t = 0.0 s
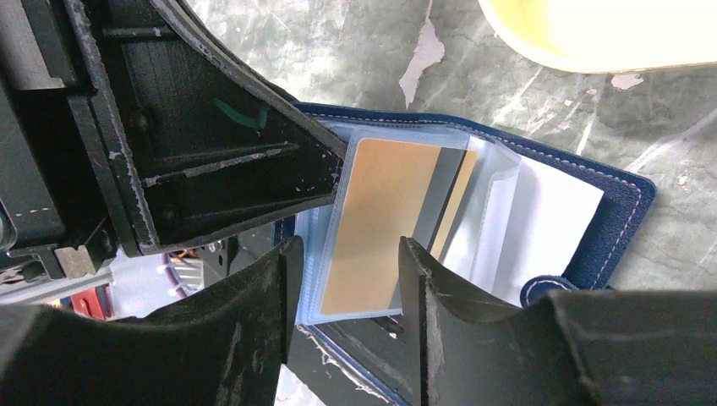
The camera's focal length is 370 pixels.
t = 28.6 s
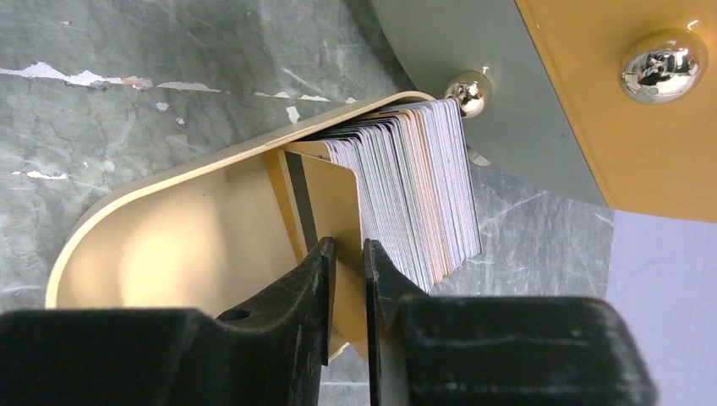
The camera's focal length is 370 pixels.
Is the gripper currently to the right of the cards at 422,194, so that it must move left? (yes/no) no
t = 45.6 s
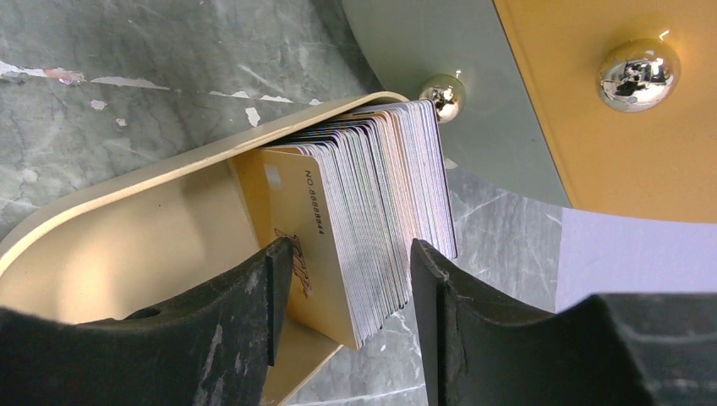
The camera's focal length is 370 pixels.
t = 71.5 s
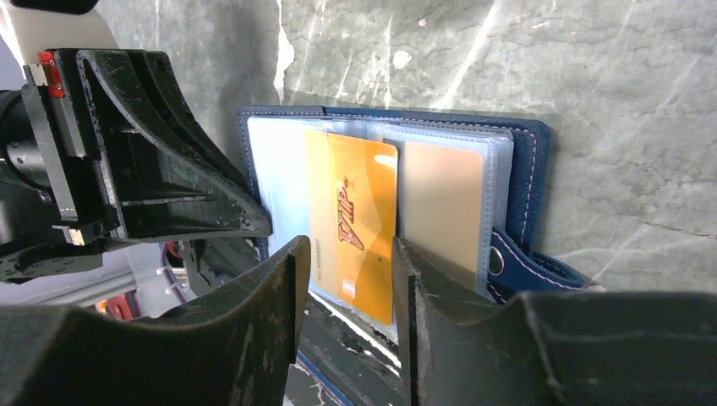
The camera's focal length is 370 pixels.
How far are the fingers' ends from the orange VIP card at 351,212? The gap is 0.02 m.
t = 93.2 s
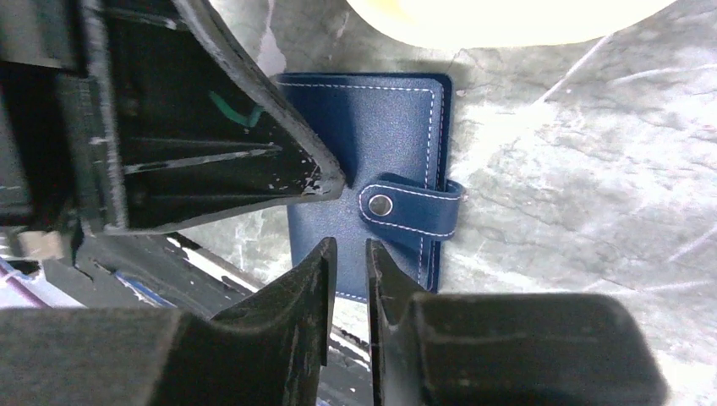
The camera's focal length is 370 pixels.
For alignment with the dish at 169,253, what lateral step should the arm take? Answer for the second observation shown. It comes to 0.08 m to the left.
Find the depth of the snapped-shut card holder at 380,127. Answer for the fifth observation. It's 0.15 m away.
